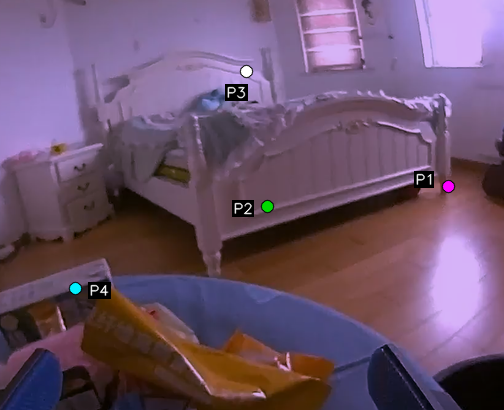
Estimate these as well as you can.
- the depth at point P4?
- 0.30 m
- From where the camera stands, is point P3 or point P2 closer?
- point P2
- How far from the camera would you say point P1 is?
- 2.70 m
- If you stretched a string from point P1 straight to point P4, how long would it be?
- 2.95 m
